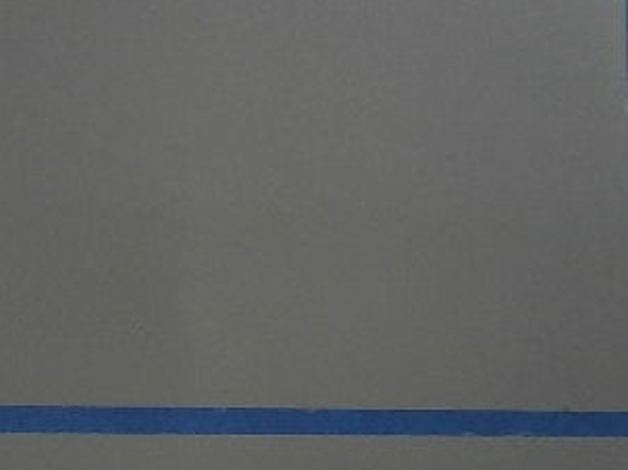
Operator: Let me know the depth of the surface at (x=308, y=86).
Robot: ~385 mm
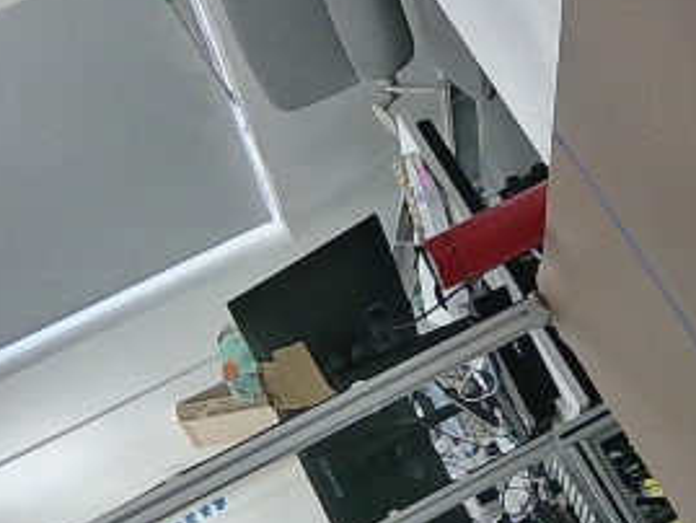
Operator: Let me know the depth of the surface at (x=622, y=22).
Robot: ~871 mm
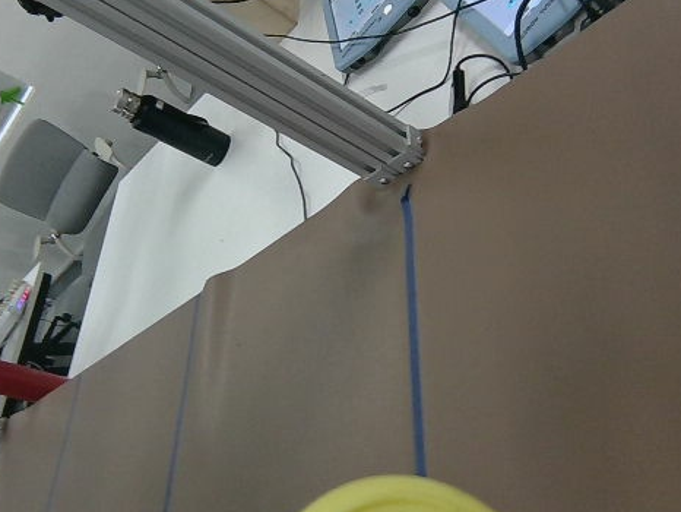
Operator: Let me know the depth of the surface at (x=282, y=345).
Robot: ~716 mm
